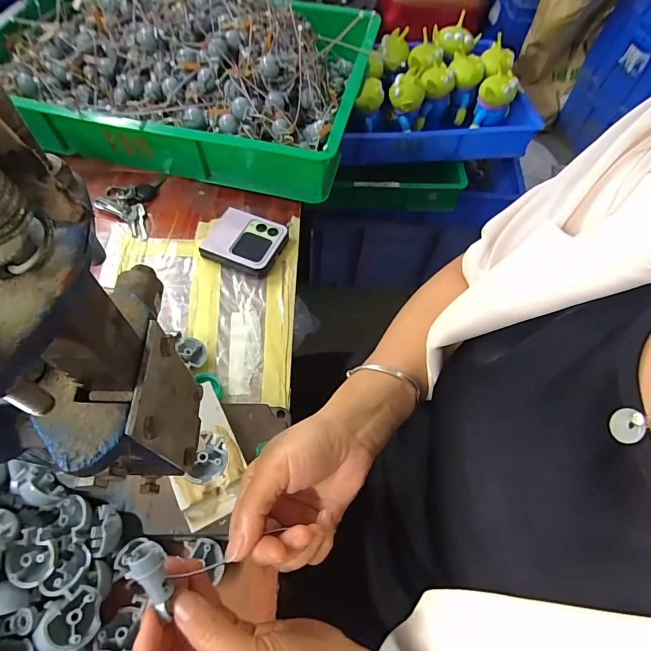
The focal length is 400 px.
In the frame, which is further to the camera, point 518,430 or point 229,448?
point 229,448

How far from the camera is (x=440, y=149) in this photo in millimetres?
941

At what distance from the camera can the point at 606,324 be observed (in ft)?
0.720

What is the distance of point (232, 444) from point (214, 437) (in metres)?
0.017

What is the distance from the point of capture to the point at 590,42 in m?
2.083

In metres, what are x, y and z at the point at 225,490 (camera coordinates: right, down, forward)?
(-0.080, 0.132, 0.311)

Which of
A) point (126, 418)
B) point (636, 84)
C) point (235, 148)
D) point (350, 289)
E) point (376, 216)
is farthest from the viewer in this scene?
point (636, 84)

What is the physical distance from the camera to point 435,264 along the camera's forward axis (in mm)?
1268

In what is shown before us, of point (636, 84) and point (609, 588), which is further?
point (636, 84)

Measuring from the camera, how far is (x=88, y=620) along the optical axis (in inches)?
10.63

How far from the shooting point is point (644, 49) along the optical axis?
5.972 feet

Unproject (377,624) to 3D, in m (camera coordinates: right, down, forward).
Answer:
(0.053, 0.313, 0.417)

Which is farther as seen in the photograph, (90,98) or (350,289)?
(350,289)

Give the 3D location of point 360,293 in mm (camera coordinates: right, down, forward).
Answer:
(111, -106, 1316)

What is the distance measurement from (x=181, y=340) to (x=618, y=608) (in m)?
0.381

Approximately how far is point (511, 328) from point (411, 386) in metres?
0.091

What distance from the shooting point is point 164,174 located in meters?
0.566

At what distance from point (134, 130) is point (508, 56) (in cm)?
96.4

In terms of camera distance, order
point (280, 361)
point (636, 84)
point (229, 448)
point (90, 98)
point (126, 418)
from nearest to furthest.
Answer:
point (126, 418)
point (229, 448)
point (280, 361)
point (90, 98)
point (636, 84)

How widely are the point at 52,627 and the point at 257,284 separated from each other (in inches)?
13.71

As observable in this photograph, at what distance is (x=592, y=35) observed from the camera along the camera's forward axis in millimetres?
2074

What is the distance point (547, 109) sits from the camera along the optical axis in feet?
7.320

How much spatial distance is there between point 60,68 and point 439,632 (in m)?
0.790
